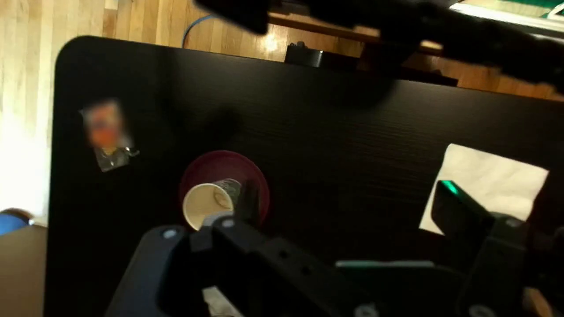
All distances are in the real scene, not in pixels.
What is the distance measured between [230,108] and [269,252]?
0.57m

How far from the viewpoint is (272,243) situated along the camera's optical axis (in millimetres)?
97

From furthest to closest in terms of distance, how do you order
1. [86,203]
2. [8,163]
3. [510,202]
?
[8,163]
[86,203]
[510,202]

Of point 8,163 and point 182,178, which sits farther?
point 8,163

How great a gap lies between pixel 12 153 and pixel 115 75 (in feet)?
4.14

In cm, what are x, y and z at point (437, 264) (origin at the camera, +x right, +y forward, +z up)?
(29.2, 61.6, -20.0)

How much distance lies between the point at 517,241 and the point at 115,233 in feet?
2.50

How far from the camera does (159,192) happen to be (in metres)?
0.68

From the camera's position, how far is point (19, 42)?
143.3 cm

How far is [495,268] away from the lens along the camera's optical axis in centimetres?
8.6

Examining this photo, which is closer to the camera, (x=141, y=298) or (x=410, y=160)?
(x=141, y=298)

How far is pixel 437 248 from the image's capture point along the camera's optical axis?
2.010ft

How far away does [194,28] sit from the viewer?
1.30 m

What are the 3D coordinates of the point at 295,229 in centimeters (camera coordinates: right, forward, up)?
(2.3, 65.6, -14.1)

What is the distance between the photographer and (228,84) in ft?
2.06

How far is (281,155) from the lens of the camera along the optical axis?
63.7 cm

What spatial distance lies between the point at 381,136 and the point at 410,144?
0.179 ft

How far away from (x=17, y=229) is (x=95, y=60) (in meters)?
1.18

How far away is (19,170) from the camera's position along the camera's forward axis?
1514 millimetres

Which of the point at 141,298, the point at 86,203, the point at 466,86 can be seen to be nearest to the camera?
the point at 141,298

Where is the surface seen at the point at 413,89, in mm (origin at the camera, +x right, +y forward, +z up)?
(233, 586, 128)

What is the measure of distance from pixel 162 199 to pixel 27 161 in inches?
48.80

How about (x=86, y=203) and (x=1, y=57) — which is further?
(x=1, y=57)
